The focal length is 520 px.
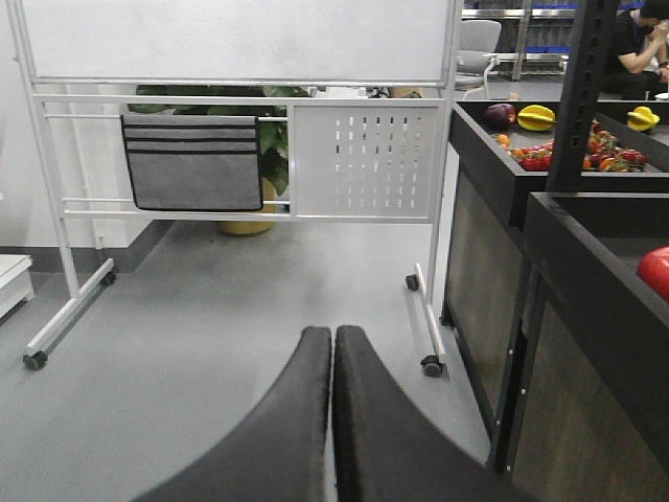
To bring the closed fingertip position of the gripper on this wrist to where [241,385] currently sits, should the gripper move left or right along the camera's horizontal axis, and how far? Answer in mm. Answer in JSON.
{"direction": "left", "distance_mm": 256}

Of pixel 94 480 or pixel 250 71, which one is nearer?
pixel 94 480

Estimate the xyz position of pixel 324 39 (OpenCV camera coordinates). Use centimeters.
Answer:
(-2.2, -53.5, 141.3)

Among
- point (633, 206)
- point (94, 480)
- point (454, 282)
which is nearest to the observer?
point (633, 206)

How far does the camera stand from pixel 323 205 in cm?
161.8

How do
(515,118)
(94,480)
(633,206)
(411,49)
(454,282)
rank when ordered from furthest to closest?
(454,282) > (515,118) > (411,49) > (94,480) > (633,206)

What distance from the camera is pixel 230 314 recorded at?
188.9 centimetres

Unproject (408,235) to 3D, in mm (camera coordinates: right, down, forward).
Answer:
(379, 3, 2594)

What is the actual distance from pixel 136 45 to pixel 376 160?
745mm

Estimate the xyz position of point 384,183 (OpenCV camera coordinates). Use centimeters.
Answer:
(15.8, -15.8, 158.0)

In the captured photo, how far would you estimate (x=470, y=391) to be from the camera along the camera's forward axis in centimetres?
149.9

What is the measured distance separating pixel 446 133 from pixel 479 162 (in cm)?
32.5

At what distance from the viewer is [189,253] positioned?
7.681 ft

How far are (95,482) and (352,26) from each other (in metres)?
1.304

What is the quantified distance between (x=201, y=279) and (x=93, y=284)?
0.399 m

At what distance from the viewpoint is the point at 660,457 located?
53.2 cm

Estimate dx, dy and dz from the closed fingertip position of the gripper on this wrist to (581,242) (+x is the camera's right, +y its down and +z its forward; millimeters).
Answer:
(327, -21, 563)

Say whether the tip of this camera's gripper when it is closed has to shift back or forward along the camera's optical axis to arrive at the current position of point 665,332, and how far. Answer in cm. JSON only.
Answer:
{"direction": "forward", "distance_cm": 39.2}

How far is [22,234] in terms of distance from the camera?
2.084 meters

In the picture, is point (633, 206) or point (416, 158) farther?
point (416, 158)

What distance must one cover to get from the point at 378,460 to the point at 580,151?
878 mm

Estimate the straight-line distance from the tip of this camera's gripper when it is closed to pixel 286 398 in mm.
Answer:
34

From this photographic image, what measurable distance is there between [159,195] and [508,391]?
3.742 feet

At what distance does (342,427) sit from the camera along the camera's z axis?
0.081m

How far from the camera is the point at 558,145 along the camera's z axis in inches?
33.33

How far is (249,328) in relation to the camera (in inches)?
69.53

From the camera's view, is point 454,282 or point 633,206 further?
point 454,282
